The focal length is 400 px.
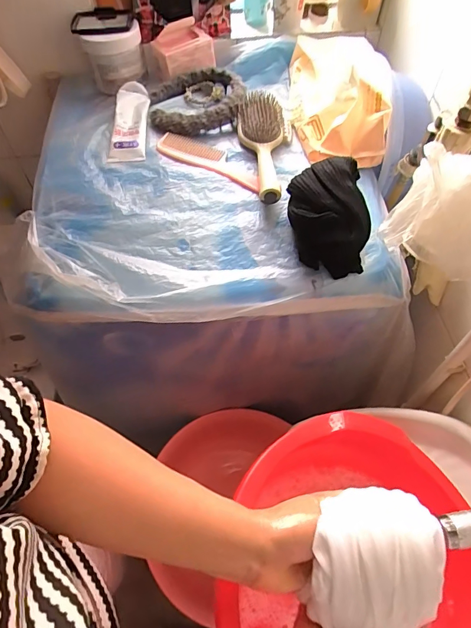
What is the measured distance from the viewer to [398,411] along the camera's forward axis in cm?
60.4

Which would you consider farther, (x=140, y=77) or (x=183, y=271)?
(x=140, y=77)

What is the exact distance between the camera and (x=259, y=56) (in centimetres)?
70.9

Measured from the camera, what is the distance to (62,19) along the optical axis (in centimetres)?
81.2

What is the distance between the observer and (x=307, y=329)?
23.23 inches

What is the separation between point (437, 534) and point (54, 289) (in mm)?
495

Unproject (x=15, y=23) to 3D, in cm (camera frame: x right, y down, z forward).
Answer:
(-45.4, -59.9, 82.7)

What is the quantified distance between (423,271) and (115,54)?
2.000 feet

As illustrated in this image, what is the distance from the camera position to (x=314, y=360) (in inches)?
26.67

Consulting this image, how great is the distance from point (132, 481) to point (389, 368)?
1.771ft

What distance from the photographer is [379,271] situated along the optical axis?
0.555 metres

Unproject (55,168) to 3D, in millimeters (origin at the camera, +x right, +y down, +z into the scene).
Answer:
(-275, -222, 611)

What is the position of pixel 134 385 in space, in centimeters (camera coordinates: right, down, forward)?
(-17.8, 12.5, 70.2)

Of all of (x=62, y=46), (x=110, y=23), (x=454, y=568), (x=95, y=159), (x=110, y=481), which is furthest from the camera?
(x=62, y=46)

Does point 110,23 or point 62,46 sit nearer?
point 110,23

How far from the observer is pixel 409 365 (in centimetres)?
70.3

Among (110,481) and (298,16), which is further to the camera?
(298,16)

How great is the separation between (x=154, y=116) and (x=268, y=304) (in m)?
0.372

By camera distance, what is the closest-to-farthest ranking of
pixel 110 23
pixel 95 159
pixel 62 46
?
1. pixel 95 159
2. pixel 110 23
3. pixel 62 46

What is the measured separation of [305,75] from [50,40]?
614 millimetres

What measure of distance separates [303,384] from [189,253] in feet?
1.163

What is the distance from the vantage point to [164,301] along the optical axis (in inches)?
20.35

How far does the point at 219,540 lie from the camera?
1.037 feet
